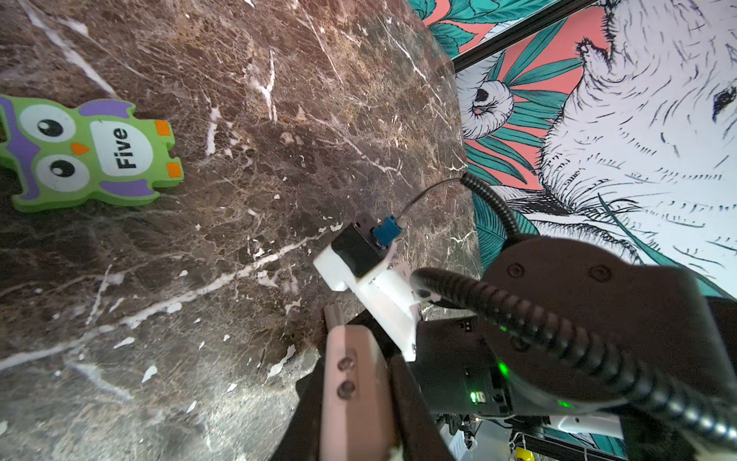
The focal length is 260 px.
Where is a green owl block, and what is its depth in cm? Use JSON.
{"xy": [85, 152], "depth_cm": 13.5}
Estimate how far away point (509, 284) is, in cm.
10.9
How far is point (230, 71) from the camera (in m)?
0.222
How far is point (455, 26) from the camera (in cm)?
69.2
